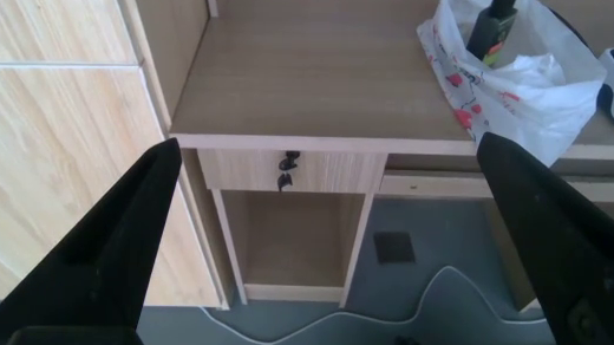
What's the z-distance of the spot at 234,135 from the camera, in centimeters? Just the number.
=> 51.7
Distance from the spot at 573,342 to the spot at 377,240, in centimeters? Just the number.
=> 106.2
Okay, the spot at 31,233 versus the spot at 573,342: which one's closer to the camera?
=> spot at 573,342
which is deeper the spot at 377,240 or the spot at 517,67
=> spot at 377,240
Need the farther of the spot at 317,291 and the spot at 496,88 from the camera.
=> spot at 317,291
